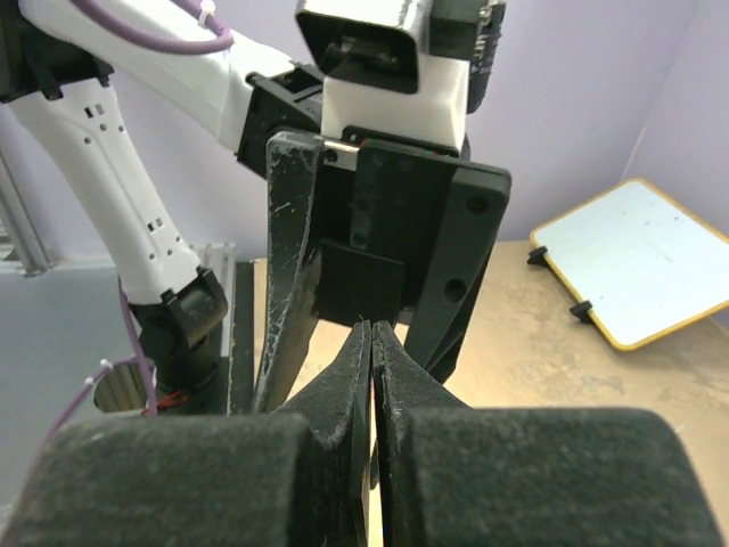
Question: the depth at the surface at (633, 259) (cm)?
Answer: ~67.3 centimeters

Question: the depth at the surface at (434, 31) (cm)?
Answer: ~14.0 centimeters

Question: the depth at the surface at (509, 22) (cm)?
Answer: ~64.4 centimeters

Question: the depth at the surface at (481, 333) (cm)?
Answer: ~64.3 centimeters

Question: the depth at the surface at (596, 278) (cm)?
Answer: ~68.2 centimeters

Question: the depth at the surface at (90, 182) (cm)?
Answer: ~36.5 centimeters

